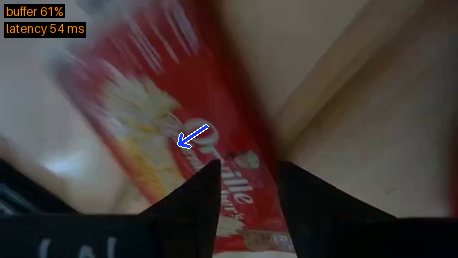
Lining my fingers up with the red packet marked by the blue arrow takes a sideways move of 3.7 cm to the left.
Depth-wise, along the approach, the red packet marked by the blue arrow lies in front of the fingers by 1.5 cm.
